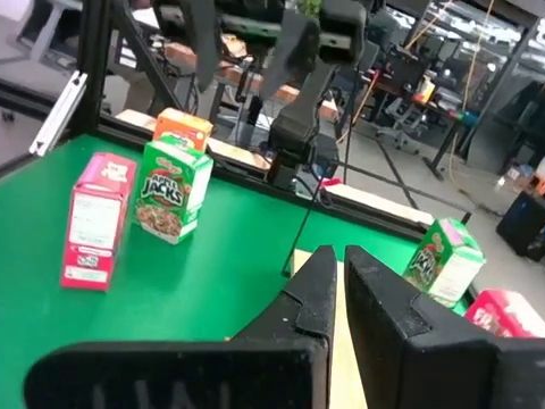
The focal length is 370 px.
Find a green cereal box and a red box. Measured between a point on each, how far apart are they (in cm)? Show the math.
Green cereal box: pixel (447, 260), depth ≈ 39.4 cm
Red box: pixel (102, 188), depth ≈ 32.7 cm
Gap in the image plane ≈ 33.7 cm
Depth gap = 39.4 - 32.7 = 6.7 cm
Total distance = sqrt(gap in the image plane^2 + depth gap^2) = sqrt(33.7^2 + 6.7^2) = 34.4 cm
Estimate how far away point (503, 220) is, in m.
3.55
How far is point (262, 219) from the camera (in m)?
0.62
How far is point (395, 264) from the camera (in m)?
0.66
